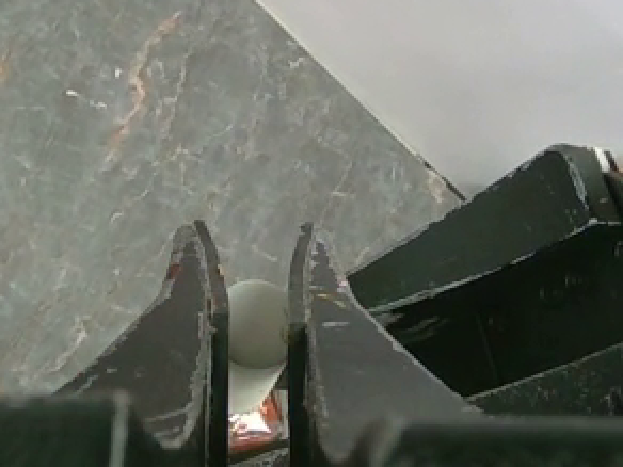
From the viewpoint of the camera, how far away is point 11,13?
0.63m

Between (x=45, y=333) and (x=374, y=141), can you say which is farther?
(x=374, y=141)

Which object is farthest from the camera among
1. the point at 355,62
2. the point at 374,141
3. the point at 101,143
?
the point at 355,62

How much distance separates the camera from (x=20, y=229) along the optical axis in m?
0.55

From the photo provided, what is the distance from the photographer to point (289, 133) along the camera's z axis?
0.71m

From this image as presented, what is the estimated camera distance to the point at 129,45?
0.67 m

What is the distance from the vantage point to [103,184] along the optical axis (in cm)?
59.8

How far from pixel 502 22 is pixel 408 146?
173mm

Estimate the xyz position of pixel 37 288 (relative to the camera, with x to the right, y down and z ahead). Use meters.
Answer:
(-0.177, 0.035, 0.538)

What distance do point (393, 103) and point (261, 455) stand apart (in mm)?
675

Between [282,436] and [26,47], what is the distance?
1.689ft

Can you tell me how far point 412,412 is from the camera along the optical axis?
0.08 meters

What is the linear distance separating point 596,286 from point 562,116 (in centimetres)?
59.8

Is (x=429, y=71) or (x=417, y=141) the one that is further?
(x=417, y=141)

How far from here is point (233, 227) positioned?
0.64 meters

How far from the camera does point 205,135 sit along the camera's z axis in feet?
2.19

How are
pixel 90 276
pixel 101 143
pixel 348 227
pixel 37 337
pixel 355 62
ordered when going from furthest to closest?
pixel 355 62 > pixel 348 227 > pixel 101 143 > pixel 90 276 > pixel 37 337

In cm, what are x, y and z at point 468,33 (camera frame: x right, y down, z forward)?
(14.2, -18.2, 74.9)

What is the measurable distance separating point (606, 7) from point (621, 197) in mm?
548

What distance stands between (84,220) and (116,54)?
0.16m

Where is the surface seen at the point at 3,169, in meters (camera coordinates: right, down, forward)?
(-0.212, -0.044, 0.563)

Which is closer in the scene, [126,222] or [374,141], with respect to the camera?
[126,222]

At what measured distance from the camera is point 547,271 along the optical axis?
19.6 centimetres
